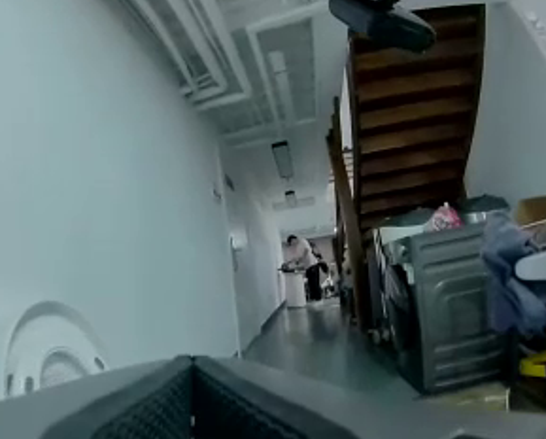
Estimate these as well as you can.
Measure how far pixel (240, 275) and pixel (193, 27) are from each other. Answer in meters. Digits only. 2.21
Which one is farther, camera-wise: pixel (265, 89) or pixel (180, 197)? pixel (265, 89)
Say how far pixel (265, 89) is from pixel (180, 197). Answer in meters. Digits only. 1.29
